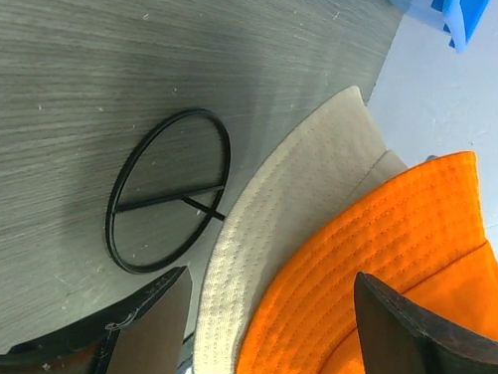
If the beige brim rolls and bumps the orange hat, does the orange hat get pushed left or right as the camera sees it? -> Right.
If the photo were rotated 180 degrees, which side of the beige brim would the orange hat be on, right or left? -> Left.
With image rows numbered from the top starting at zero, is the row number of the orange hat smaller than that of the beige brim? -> No.
